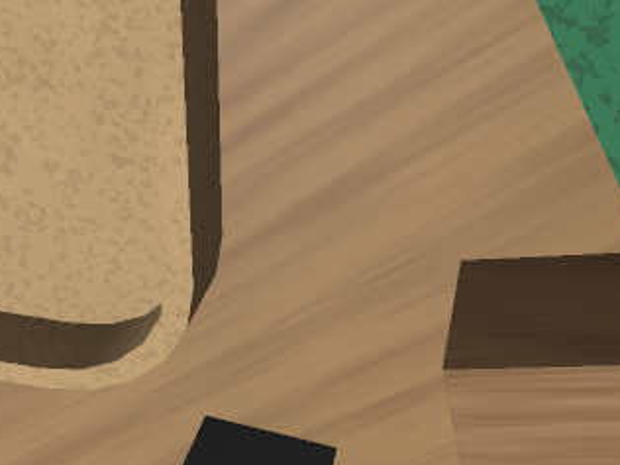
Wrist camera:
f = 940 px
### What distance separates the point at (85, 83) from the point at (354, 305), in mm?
about 74 millimeters

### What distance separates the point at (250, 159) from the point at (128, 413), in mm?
about 86 millimeters

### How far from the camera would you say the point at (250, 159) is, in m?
about 0.196 meters

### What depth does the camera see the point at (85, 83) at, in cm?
about 19.2 centimeters

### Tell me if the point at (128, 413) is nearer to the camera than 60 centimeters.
yes

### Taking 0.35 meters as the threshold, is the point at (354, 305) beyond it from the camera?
no

